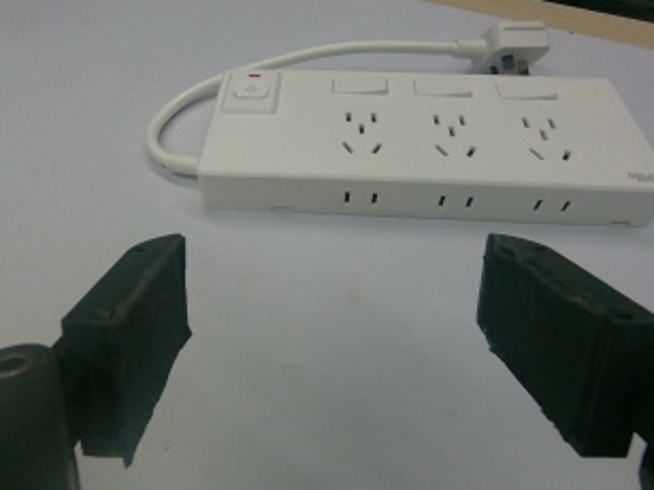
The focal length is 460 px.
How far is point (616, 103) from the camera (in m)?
0.236
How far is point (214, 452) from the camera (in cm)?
15.9
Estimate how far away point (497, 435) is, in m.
0.161
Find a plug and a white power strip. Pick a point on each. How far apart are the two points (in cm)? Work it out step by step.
Plug: at (514, 41), depth ≈ 26.4 cm
White power strip: at (437, 143), depth ≈ 22.1 cm
Offset in the image plane ≈ 8.9 cm
Depth offset = 26.4 - 22.1 = 4.3 cm
Distance = sqrt(offset in the image plane^2 + depth offset^2) = sqrt(8.9^2 + 4.3^2) = 9.9 cm
